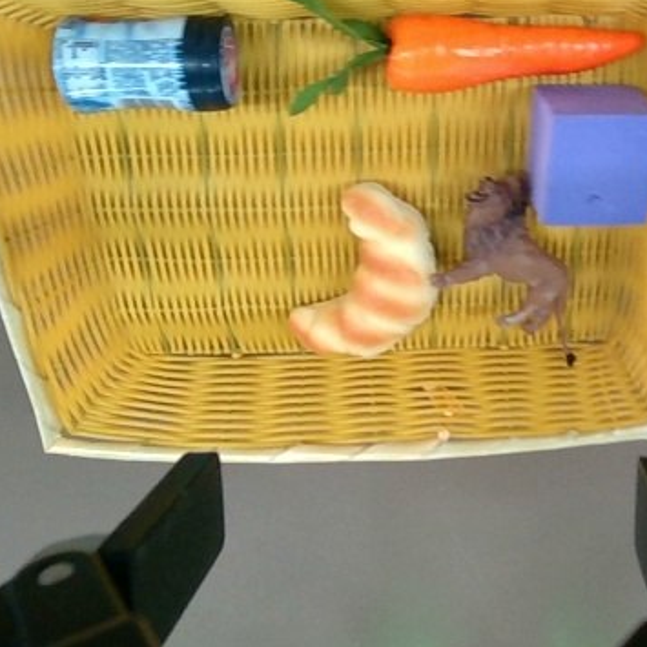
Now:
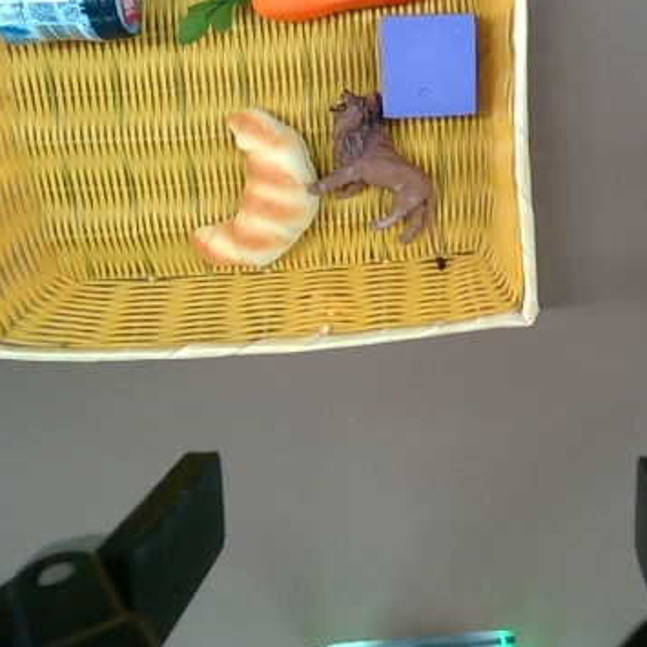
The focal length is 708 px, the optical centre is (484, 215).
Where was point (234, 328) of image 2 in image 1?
[338, 428]
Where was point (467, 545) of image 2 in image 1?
[549, 603]
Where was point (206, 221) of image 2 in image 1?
[303, 300]
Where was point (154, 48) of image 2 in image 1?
[251, 108]
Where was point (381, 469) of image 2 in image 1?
[471, 537]
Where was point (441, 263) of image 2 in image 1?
[569, 355]
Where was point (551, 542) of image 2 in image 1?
[634, 601]
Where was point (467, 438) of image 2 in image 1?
[564, 510]
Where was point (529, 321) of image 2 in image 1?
out of view
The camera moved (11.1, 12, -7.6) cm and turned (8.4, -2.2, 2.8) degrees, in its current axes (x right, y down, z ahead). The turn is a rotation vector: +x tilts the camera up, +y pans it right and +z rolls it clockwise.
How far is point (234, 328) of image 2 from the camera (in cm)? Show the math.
Match in image 1: (338, 428)
Lens distortion: small
Without the rotation = (338, 428) rotated by (-8.4, 2.2, -2.8) degrees = (372, 552)
Disparity in y = 552 - 328 = 224 px
Pixels from centre = 552 - 215 = 337 px
Depth = (focal length · move down - pixels from centre · move ahead) / disparity = (708 · 12 - 337 · (-7.6)) / 224 = (8496 - (-2561.2)) / 224 = 11057.2 / 224 = 49.4 cm
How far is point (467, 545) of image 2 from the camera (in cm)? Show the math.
Match in image 1: (549, 603)
Lens distortion: small
Without the rotation = (549, 603) rotated by (-8.4, 2.2, -2.8) degrees = (608, 748)
Disparity in y = 748 - 545 = 203 px
Pixels from centre = 748 - 215 = 533 px
Depth = (focal length · move down - pixels from centre · move ahead) / disparity = (708 · 12 - 533 · (-7.6)) / 203 = (8496 - (-4050.8)) / 203 = 12546.8 / 203 = 61.8 cm
